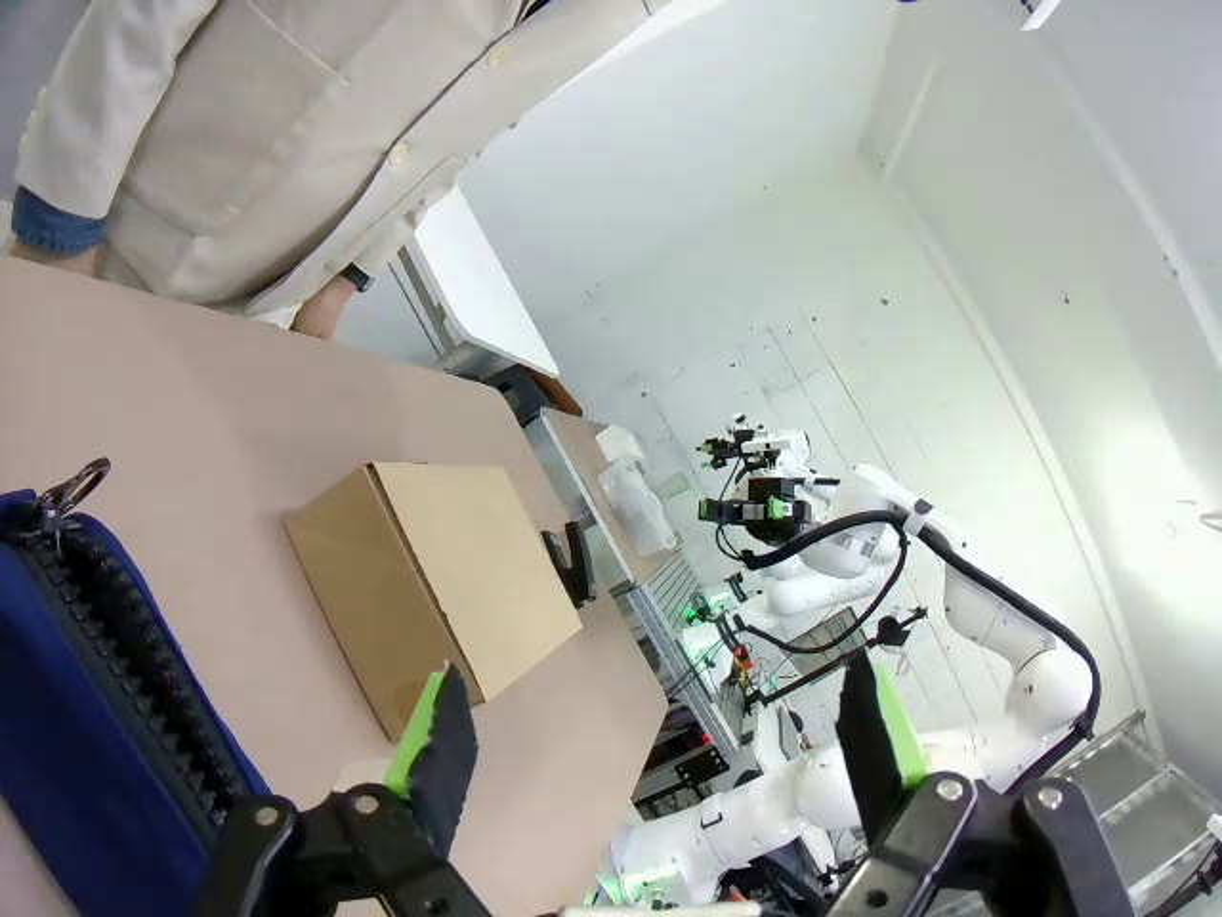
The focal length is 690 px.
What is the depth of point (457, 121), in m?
0.528
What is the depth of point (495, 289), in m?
1.501
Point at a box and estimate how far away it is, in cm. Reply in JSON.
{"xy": [430, 595], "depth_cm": 44.3}
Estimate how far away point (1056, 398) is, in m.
2.671
